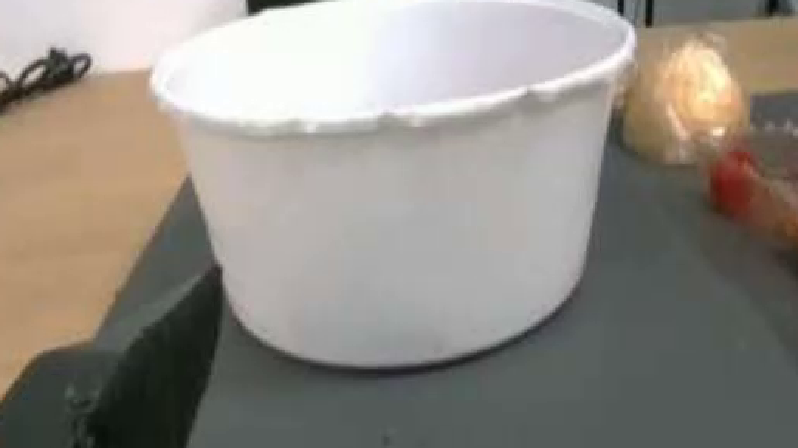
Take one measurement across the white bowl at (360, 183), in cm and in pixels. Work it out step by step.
Physical size ≈ 17.4 cm
Edges: (200, 202), (602, 155)
Apparent size = sqrt((602 - 200)^2 + (202 - 155)^2) = 405 px
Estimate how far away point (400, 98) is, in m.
0.469
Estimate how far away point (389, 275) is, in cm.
29.9
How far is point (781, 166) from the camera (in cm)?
43.5
